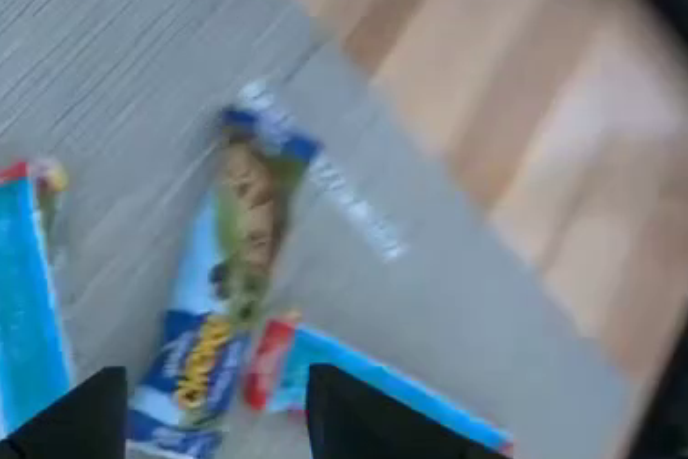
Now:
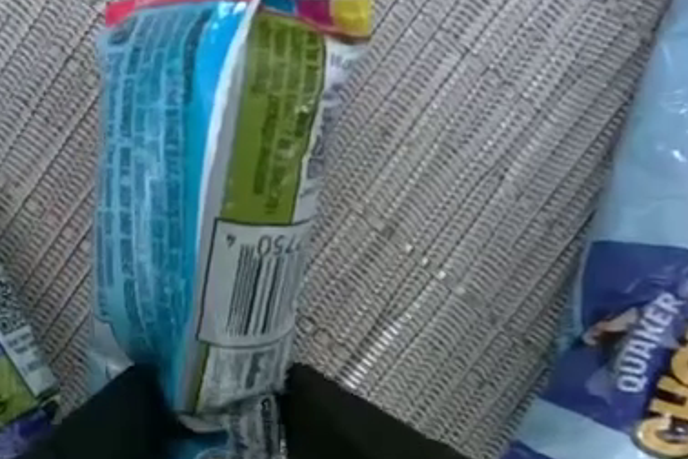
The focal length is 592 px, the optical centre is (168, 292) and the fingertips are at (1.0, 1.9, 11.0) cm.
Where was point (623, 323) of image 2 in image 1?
[172, 345]
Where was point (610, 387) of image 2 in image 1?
[164, 375]
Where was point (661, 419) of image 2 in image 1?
[184, 389]
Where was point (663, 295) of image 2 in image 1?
[185, 332]
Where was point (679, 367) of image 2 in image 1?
[189, 364]
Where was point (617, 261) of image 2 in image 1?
[171, 317]
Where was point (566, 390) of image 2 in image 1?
[149, 377]
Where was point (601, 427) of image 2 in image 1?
[162, 395]
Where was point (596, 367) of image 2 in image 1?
[161, 366]
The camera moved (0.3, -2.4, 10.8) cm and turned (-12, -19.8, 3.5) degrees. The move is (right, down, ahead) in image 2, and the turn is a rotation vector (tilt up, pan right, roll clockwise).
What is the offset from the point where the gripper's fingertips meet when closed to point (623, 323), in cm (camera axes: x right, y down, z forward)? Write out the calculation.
Match in image 1: (172, 345)
Lens distortion: small
Without the rotation = (172, 345) rotated by (12, 19.8, -3.5) degrees = (386, 212)
Disparity in x = 386 - 623 = -237 px
Pixels from centre = 386 - 168 = 218 px
Depth = (focal length · move right - pixels from centre · move ahead) / disparity = (592 · 0.3 - 218 · 10.8) / (-237) = (177.6 - 2354.4) / (-237) = -2176.8 / (-237) = 9.2 cm
Right of the camera = (x - centre x) · depth / focal length = (623 - 168) · 9.2 / 592 = 7.1 cm
Down from the camera = (y - centre y) · depth / focal length = (323 - 292) · 9.2 / 592 = 0.5 cm
Offset = (right, down, depth) - fingertips = (7.1, 0.5, 9.2) - (1.0, 1.9, 11.0) = (6.1, -1.4, -1.8) cm
Would closing now pinch that exact spot? no
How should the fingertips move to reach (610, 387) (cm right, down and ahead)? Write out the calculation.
Match in image 1: (164, 375)
Lens distortion: small
Without the rotation = (164, 375) rotated by (12, 19.8, -3.5) degrees = (378, 244)
Disparity in x = 378 - 610 = -232 px
Pixels from centre = 378 - 168 = 210 px
Depth = (focal length · move right - pixels from centre · move ahead) / disparity = (592 · 0.3 - 210 · 10.8) / (-232) = (177.6 - 2268) / (-232) = -2090.4 / (-232) = 9.0 cm
Right of the camera = (x - centre x) · depth / focal length = (610 - 168) · 9.0 / 592 = 6.7 cm
Down from the camera = (y - centre y) · depth / focal length = (387 - 292) · 9.0 / 592 = 1.4 cm
Offset = (right, down, depth) - fingertips = (6.7, 1.4, 9.0) - (1.0, 1.9, 11.0) = (5.7, -0.5, -2.0) cm
Would closing now pinch that exact spot? no
